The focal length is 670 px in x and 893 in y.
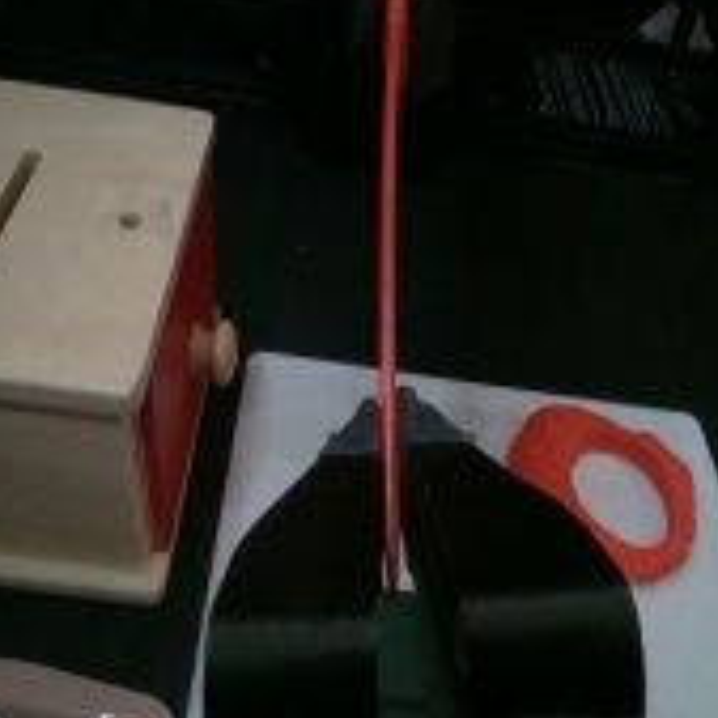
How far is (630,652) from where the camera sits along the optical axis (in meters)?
0.071

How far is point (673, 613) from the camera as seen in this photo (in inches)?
14.47

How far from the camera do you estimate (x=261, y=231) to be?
0.511 metres

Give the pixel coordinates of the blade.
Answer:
[392, 197]

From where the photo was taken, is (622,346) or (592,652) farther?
(622,346)

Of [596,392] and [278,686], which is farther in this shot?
[596,392]

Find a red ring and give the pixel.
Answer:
(605,486)

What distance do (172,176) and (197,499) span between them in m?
0.132

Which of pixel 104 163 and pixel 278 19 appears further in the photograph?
pixel 278 19

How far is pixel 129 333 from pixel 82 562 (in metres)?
0.101

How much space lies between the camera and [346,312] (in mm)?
474

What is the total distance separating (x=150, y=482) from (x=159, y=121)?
6.21 inches

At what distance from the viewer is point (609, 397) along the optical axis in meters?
0.462

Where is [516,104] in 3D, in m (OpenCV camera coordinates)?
(0.165, -0.201, 0.691)

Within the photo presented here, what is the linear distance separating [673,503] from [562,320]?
0.139 meters

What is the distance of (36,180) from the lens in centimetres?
31.5

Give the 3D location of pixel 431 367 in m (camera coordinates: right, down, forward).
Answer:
(0.049, 0.004, 0.456)

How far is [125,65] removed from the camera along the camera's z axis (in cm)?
63.4

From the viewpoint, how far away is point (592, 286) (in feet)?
1.739
